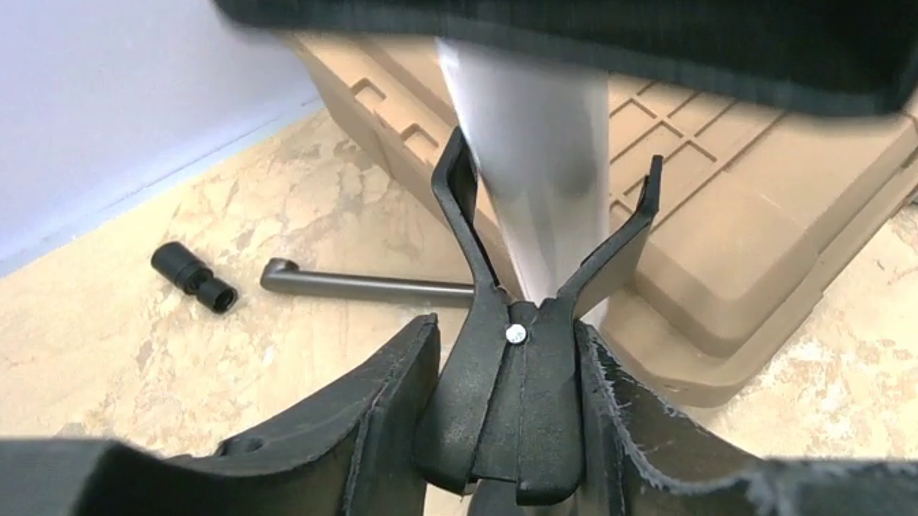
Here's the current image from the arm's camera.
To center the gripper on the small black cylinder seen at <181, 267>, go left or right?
Left!
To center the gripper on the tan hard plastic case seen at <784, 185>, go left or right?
Right!
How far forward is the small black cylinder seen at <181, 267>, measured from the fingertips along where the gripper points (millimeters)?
Around 212 millimeters forward.
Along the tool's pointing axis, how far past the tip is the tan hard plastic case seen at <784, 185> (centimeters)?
Roughly 10.6 centimeters.
